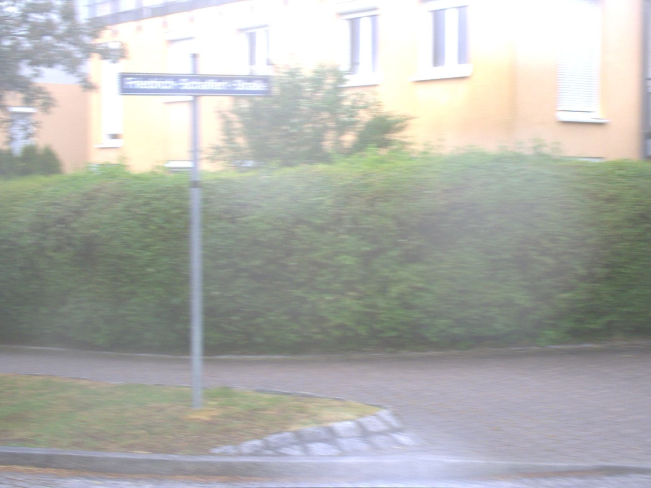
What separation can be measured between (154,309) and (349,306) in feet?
10.2

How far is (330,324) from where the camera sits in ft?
52.6

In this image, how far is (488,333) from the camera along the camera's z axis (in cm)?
1522

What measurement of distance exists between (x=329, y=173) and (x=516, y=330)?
2.93 m

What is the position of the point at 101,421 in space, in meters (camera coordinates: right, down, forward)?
(-1.55, 1.22, 9.64)

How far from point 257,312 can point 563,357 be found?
378 cm

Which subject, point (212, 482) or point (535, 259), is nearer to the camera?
point (212, 482)

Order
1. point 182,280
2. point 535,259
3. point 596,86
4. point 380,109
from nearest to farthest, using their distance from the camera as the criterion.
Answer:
point 535,259, point 182,280, point 380,109, point 596,86

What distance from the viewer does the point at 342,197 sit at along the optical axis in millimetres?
15701

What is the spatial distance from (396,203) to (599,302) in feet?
7.99

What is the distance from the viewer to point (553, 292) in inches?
593

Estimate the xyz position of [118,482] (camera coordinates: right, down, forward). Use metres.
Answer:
(-1.26, 1.44, 8.50)

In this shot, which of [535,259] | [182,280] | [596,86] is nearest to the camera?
[535,259]

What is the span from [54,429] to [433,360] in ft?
20.4

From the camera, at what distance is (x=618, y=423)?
34.1ft

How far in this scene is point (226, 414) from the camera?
960 cm

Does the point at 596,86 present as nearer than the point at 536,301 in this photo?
No

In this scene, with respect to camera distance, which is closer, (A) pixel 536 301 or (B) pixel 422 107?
(A) pixel 536 301

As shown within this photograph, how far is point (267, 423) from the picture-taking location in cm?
925

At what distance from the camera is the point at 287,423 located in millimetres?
9179

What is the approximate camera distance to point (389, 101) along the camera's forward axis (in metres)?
20.6

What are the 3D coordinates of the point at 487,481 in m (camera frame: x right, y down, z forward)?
(0.95, 1.38, 8.15)

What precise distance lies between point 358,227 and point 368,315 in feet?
3.23
